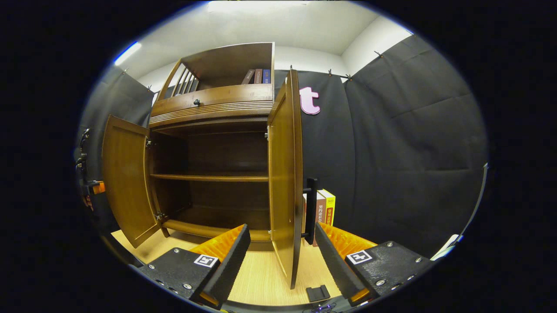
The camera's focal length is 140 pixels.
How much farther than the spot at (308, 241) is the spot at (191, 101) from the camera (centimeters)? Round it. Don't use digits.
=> twenty-two centimetres
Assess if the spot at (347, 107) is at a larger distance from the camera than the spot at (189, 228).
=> yes
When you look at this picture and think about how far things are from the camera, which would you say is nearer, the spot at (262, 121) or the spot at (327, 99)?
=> the spot at (262, 121)
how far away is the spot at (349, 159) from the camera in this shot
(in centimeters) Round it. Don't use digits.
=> one hundred three centimetres
